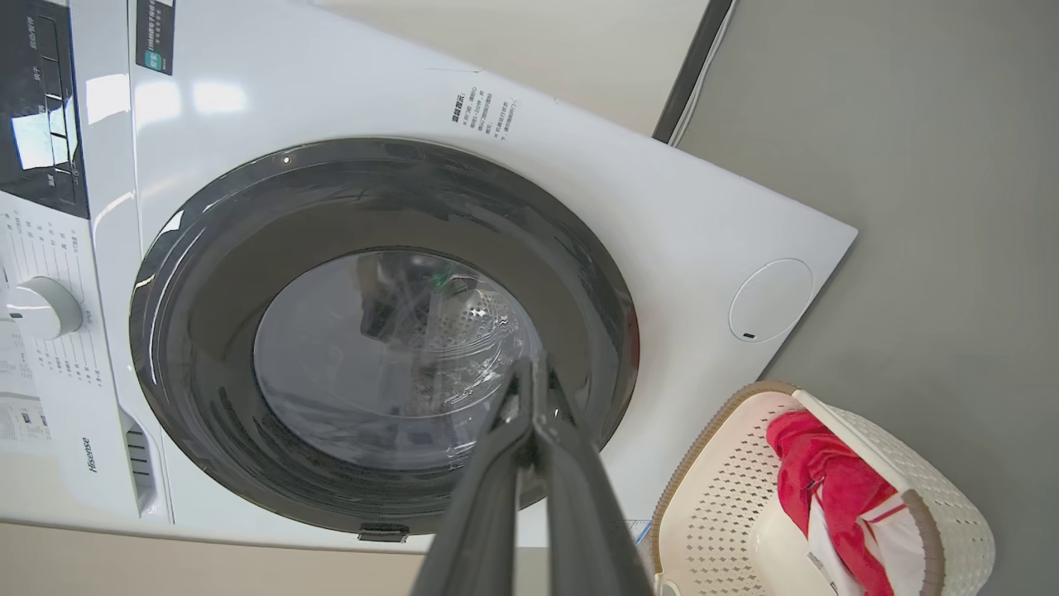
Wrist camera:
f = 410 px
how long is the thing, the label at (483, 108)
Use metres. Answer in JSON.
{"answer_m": 0.047}
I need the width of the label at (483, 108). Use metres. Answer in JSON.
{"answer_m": 0.032}
